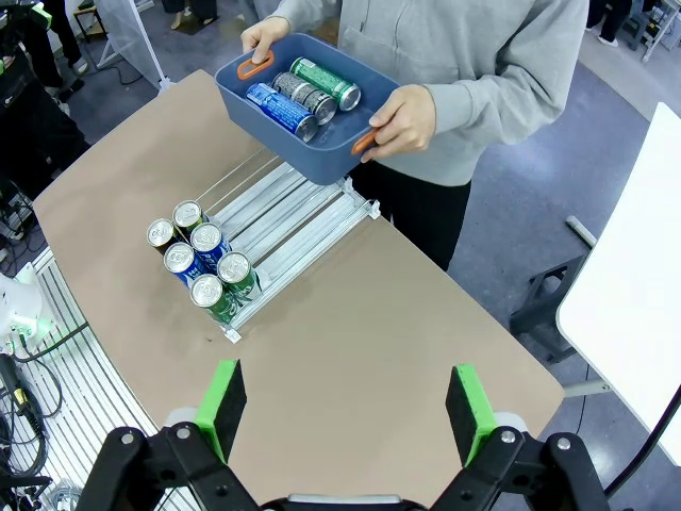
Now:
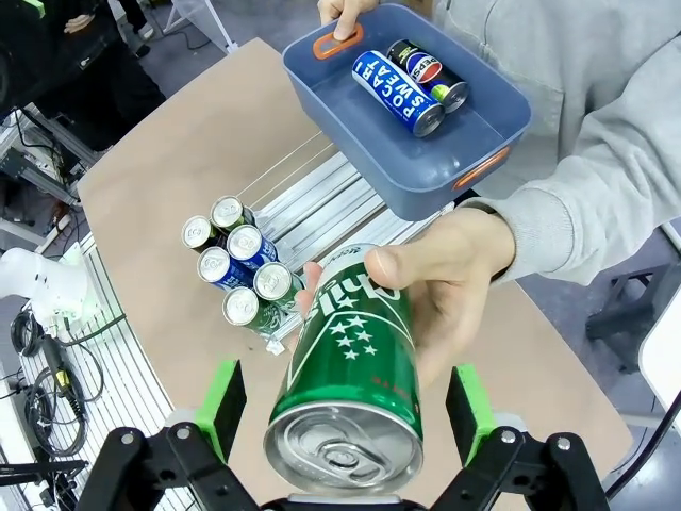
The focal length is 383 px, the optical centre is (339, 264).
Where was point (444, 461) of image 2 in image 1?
[395, 423]
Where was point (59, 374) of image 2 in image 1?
[16, 392]
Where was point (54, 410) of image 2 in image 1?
[12, 430]
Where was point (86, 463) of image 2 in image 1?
[50, 480]
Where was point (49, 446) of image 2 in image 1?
[9, 468]
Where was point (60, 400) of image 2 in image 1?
[17, 420]
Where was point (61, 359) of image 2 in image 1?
[17, 377]
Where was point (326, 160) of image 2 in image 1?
[266, 173]
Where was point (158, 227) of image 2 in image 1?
[115, 238]
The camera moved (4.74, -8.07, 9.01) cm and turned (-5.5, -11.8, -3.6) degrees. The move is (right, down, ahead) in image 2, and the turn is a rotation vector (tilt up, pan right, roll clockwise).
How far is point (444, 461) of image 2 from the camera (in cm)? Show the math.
Match in image 1: (395, 423)
Lens distortion: too large to triangulate
Depth ≈ 52.9 cm
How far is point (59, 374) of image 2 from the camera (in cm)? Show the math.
Match in image 1: (16, 392)
Lens distortion: too large to triangulate
Depth ≈ 76.5 cm
